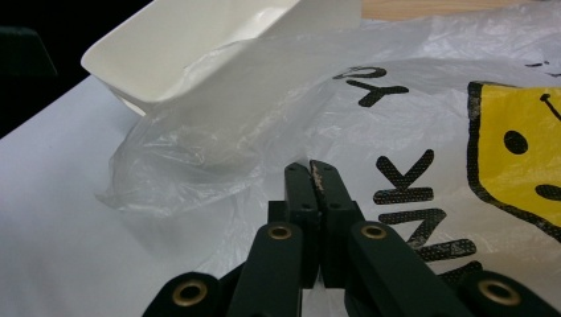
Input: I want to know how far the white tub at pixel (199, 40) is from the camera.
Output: The depth is 39.2 cm.
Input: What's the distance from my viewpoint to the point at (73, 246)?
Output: I'd say 27.1 cm.
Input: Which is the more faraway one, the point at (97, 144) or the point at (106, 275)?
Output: That's the point at (97, 144).
